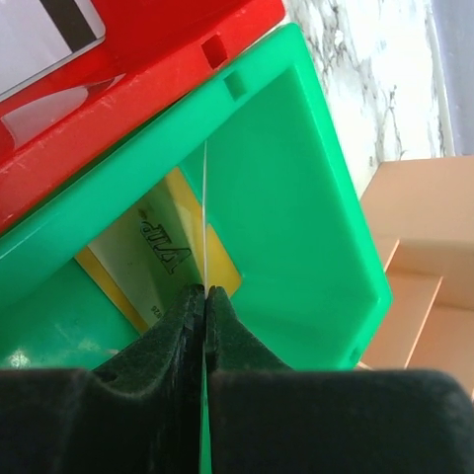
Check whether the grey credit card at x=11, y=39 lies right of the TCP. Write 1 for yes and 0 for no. 0
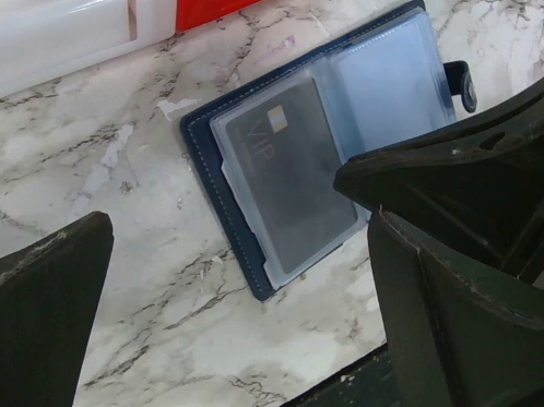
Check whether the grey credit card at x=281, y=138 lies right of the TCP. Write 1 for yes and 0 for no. 1
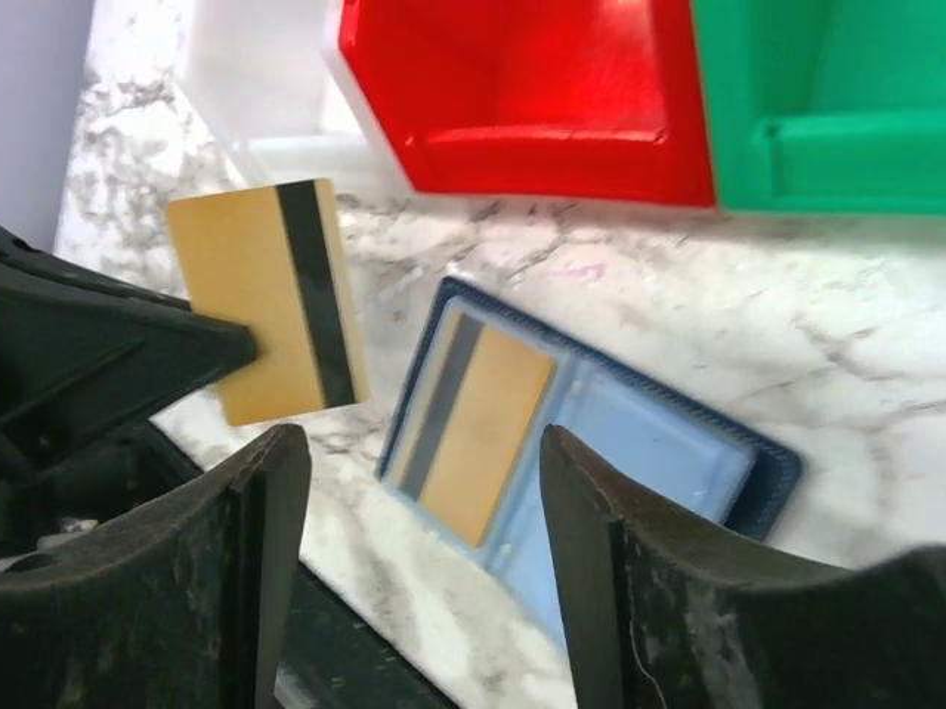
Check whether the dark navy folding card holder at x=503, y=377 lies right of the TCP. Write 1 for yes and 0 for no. 1
